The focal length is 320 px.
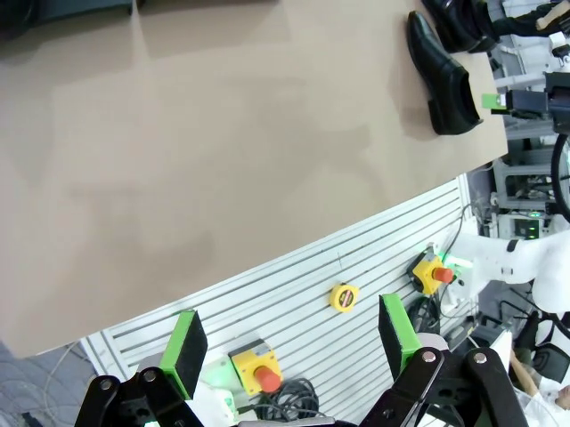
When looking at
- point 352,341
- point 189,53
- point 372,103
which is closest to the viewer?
point 189,53

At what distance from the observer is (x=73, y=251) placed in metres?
0.325

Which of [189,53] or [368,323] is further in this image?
[368,323]

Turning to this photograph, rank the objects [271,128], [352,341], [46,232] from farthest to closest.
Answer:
[352,341] > [271,128] > [46,232]

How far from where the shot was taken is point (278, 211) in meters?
0.450

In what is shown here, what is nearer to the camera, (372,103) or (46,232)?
(46,232)

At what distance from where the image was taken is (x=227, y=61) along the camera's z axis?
39.9 centimetres

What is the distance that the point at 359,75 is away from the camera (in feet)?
1.656

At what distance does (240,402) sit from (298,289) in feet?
0.861

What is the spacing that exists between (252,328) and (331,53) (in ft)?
1.679

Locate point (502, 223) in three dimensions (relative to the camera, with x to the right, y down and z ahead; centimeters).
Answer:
(189.2, 4.6, 241.9)

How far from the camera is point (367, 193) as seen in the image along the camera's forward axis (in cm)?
52.3

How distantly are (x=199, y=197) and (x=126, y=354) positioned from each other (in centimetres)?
32.6

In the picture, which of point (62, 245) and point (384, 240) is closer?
point (62, 245)

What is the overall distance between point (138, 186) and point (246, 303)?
0.317m

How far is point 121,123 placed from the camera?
0.343m

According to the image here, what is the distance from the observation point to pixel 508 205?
2230mm

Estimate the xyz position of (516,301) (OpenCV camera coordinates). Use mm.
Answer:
(2208, 800, 2515)

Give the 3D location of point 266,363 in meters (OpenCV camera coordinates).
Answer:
(-0.038, 0.262, 0.545)

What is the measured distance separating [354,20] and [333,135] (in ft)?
0.752

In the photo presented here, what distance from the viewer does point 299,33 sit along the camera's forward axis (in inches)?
17.59

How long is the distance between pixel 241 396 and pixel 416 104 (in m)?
0.672

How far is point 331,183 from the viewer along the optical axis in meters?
0.489
